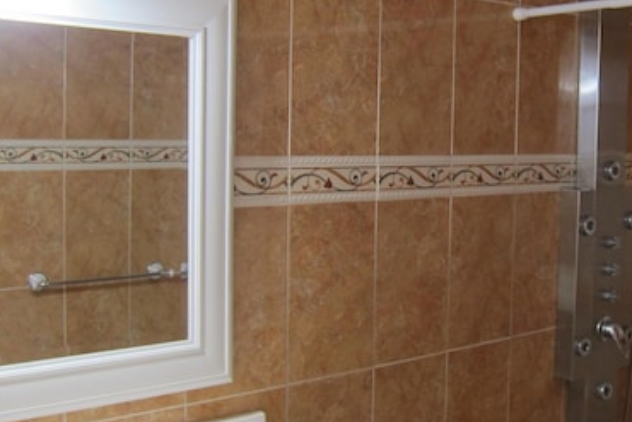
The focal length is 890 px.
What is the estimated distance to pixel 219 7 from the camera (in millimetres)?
1727

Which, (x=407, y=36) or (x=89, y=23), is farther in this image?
(x=407, y=36)

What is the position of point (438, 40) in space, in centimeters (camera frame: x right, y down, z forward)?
(30, -41, 214)

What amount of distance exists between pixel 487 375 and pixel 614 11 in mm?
1093

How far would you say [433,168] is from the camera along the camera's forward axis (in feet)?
7.06

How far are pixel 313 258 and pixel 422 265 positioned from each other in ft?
1.11

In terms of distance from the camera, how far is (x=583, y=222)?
2470mm

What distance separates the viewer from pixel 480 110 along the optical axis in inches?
88.5

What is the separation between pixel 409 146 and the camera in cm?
210

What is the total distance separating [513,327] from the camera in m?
2.39

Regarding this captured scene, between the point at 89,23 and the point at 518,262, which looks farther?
the point at 518,262

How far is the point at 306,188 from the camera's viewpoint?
1921 millimetres

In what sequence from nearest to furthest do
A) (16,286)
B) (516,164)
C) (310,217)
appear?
(16,286), (310,217), (516,164)

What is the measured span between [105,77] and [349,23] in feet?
1.91

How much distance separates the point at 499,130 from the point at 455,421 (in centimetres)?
76

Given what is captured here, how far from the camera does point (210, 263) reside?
1770 mm

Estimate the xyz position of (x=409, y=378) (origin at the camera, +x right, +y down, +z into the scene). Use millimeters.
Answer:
(228, 409, 2162)

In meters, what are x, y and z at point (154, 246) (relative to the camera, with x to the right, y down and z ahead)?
(-0.31, 0.07, 1.74)

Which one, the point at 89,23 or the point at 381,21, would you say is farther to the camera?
the point at 381,21

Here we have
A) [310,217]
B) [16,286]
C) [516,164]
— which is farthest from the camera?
[516,164]

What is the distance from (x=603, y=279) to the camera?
2.54 m

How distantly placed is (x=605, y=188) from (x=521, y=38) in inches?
20.4

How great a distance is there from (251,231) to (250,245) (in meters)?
0.03
